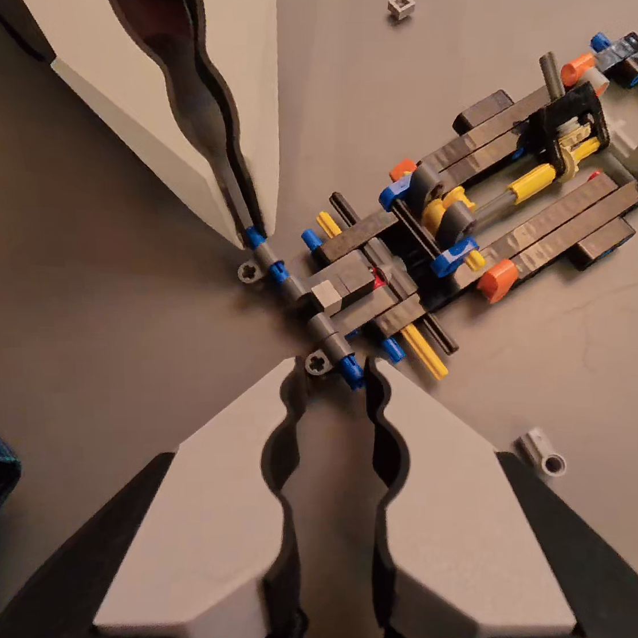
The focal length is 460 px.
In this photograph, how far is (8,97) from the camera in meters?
0.215

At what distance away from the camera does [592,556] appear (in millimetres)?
65

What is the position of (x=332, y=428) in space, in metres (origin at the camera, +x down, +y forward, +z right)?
(0.037, 0.148, 0.004)

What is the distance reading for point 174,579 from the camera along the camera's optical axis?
0.207 ft

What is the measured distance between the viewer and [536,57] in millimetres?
204

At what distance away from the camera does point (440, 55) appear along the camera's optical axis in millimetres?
208

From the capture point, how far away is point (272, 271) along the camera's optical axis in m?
0.156

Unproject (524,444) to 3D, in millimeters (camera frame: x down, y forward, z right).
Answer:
(40, 136, 64)

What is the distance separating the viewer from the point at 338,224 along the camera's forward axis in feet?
0.588

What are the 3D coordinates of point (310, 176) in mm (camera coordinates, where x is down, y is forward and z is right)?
(-51, 189, -3)

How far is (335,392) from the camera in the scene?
0.153 meters

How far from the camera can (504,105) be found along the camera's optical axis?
0.593 ft
